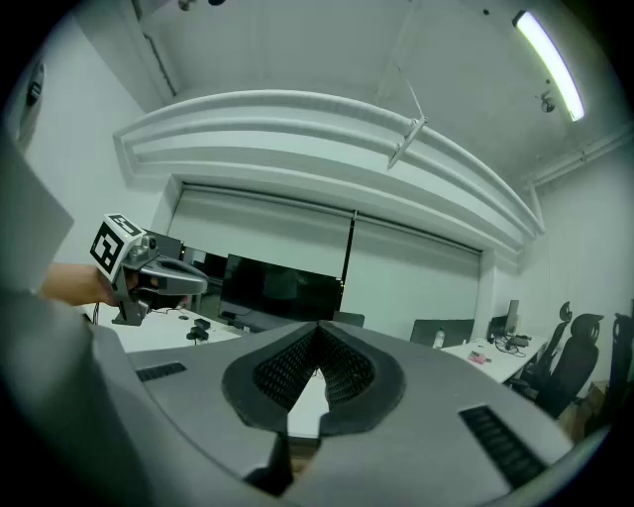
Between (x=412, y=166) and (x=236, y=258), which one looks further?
(x=412, y=166)

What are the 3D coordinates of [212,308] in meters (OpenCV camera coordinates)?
(-0.788, 0.431, 0.947)

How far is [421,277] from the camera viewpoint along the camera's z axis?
1.264 metres

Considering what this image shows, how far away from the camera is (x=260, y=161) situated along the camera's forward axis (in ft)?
3.666

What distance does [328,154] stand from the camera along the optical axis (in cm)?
101.5

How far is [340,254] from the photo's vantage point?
49.45 inches

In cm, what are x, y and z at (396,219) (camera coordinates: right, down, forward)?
(71.1, -28.6, 124.6)

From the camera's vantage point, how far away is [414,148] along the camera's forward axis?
1.061 metres

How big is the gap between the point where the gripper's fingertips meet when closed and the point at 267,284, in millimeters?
712

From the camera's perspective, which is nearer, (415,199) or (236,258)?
(236,258)

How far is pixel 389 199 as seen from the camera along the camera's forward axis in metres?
1.119

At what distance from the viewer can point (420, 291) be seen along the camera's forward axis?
1243 millimetres

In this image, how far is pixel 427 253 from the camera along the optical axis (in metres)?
1.301

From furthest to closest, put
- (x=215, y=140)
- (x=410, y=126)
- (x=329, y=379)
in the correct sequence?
(x=215, y=140)
(x=410, y=126)
(x=329, y=379)

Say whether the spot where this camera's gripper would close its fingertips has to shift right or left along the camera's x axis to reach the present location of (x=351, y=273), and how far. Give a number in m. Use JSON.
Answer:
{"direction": "right", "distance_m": 0.287}

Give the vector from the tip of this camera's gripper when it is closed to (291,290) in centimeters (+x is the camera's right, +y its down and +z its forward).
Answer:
(-12.9, 15.4, 65.3)

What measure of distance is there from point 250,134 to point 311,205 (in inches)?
32.55

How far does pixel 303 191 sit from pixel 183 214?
128.8 centimetres

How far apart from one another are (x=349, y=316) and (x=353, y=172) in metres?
1.044

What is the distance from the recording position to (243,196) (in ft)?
4.161

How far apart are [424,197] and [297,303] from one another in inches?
51.73

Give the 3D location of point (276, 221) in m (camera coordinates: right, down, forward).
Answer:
(-0.358, -0.260, 1.268)

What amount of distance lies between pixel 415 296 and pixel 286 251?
125.4 cm

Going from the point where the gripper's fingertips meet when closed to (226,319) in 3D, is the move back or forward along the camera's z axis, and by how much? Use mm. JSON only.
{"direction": "forward", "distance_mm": 633}

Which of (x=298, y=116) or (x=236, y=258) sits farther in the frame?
(x=298, y=116)

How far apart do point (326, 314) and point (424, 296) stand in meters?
1.104

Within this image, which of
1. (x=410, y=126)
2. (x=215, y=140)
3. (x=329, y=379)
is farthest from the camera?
(x=215, y=140)
